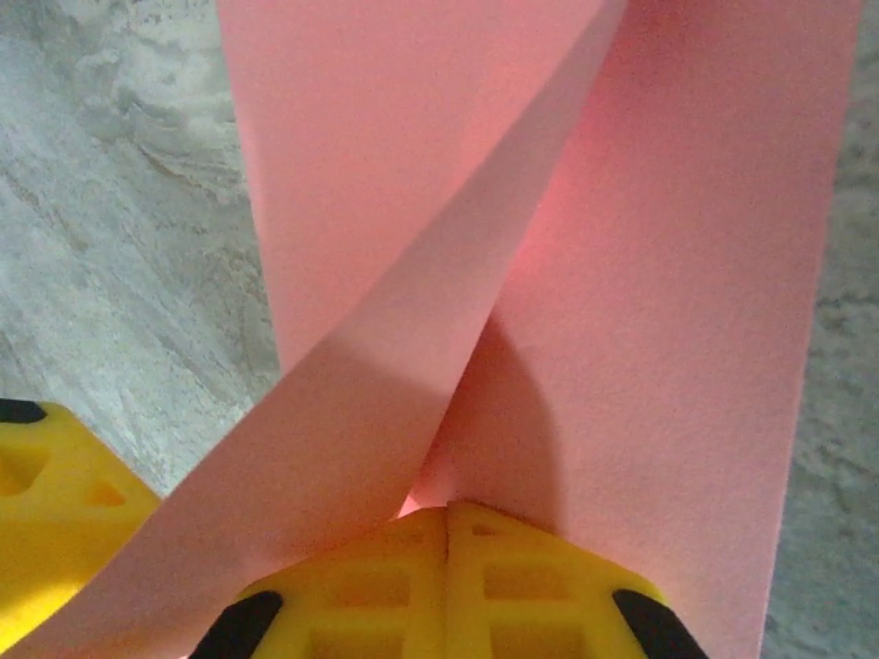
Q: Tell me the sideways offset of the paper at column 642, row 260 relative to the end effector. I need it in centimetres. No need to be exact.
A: 2 right
